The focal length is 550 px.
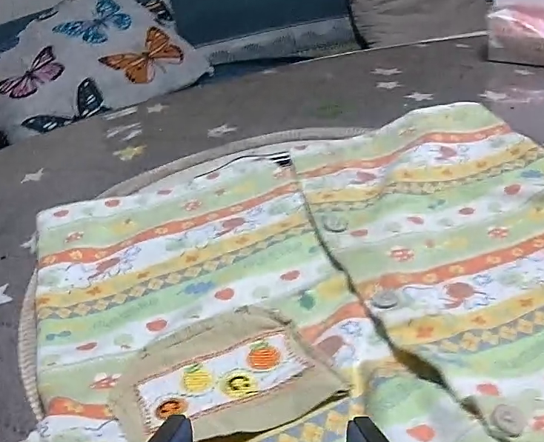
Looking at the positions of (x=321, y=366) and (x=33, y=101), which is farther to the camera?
(x=33, y=101)

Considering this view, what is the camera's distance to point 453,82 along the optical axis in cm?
52.0

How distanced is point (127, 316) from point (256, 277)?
6.6 cm

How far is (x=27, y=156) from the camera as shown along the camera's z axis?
484mm

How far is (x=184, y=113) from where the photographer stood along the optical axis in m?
0.510

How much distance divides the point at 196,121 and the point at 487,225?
11.11 inches

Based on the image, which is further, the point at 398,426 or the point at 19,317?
the point at 19,317

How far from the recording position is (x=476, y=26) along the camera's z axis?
202.1 centimetres

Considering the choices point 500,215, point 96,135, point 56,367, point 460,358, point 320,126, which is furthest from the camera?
point 96,135

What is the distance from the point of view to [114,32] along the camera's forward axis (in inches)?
59.38

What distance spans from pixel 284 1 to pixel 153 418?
195.2 cm

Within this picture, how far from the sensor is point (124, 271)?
0.293 meters

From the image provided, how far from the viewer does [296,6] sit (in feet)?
6.414

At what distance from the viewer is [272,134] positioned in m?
0.437

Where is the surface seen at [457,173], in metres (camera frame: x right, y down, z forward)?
(0.120, -0.033, 0.347)

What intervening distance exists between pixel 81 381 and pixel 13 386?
0.037 meters

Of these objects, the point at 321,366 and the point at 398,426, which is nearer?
the point at 398,426

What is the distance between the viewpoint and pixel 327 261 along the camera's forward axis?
279mm

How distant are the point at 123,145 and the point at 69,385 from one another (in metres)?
0.282

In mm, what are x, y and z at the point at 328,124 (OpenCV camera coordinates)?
(45, -78, 440)

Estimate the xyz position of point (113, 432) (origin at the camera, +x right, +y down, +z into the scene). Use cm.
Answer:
(-5.9, 7.7, 18.8)

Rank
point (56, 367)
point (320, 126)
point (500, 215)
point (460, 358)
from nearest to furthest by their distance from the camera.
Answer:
point (460, 358), point (56, 367), point (500, 215), point (320, 126)

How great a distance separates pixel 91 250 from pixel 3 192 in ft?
0.529
